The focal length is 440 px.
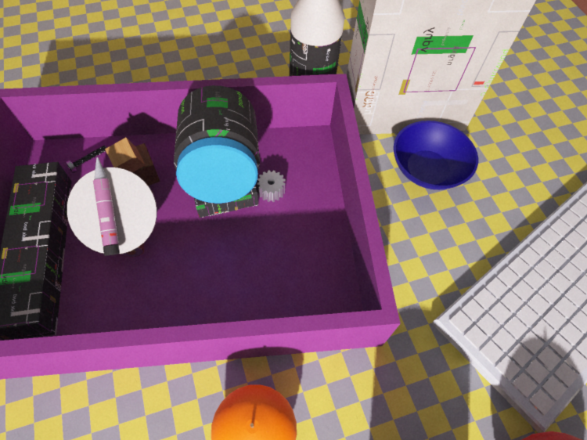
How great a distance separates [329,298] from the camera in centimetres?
45.8

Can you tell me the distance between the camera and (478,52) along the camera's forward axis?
0.473 meters

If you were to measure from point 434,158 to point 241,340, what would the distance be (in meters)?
0.336

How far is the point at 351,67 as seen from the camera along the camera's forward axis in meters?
0.533

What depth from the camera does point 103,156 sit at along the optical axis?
0.541 meters

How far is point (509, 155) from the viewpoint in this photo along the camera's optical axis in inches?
22.26

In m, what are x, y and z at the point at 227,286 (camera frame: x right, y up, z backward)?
(-0.069, -0.069, -0.462)

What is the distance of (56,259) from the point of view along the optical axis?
453mm

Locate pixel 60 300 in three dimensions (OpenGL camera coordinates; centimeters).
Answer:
(-23.6, -8.1, -44.8)

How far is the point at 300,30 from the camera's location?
49.6 cm

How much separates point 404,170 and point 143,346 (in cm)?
33.1

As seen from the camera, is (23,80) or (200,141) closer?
(200,141)

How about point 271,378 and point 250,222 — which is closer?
point 271,378

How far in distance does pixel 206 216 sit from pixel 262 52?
0.287 metres

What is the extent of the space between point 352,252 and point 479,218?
15.9 centimetres

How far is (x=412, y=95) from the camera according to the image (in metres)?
0.520

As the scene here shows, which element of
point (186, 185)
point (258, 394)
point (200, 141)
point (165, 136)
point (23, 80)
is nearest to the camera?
point (258, 394)

